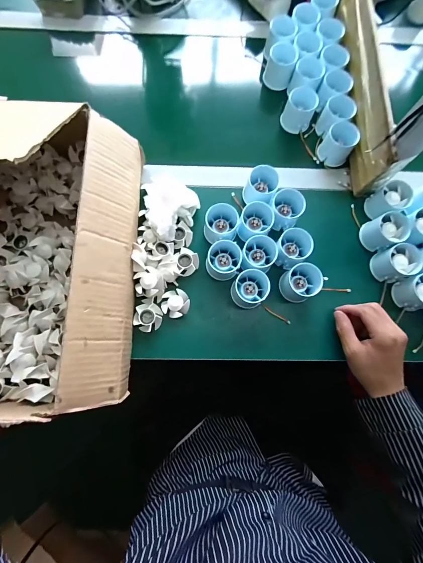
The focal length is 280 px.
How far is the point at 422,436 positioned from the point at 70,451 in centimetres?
72.0

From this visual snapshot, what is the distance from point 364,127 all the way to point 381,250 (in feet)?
0.684

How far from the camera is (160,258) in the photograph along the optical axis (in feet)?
1.455

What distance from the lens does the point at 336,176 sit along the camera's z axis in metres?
0.527

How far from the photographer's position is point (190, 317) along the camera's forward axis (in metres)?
0.465

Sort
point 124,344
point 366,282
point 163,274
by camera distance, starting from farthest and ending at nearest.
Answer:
point 366,282 → point 163,274 → point 124,344

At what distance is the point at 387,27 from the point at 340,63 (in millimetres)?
293

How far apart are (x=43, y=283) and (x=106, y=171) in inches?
7.72

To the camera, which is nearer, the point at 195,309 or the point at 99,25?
the point at 195,309

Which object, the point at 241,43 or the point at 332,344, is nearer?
the point at 332,344

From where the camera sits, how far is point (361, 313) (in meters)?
0.411

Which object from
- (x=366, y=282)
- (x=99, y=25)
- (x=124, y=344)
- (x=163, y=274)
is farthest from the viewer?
(x=99, y=25)

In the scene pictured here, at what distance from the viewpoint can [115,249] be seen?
392 millimetres

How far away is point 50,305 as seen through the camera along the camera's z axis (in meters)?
0.403

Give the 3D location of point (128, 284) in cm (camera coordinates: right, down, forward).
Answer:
(-12.1, 0.4, 41.2)

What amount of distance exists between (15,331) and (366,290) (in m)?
0.563

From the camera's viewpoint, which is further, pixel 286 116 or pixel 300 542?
pixel 286 116

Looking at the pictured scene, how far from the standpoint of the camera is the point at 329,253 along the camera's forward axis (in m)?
0.535

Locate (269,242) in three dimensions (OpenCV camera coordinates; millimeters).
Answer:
(89, -60, 437)

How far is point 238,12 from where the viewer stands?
2.010 feet

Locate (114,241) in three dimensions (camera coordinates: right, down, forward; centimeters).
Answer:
(-13.5, -5.6, 39.1)

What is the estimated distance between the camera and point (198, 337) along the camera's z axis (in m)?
0.464

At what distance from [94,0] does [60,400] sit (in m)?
0.780
